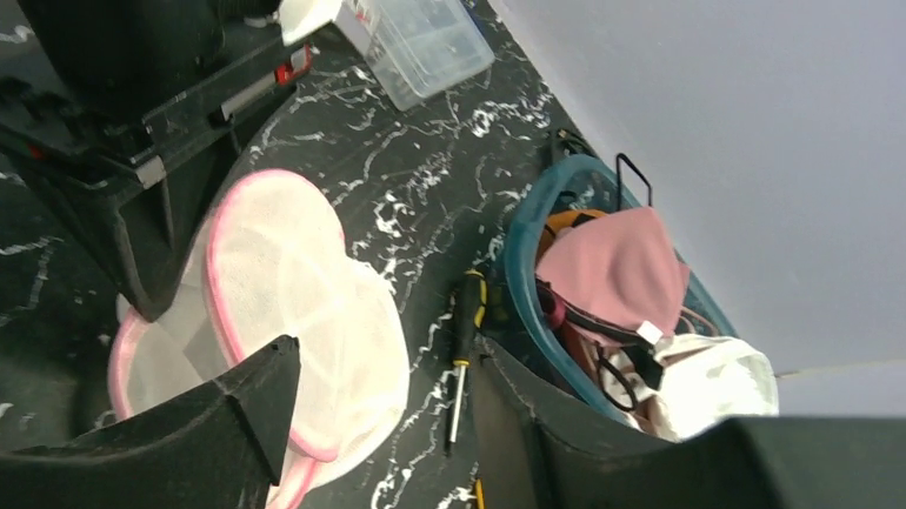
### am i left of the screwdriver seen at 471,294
Yes.

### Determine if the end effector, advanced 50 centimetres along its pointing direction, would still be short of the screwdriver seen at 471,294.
No.

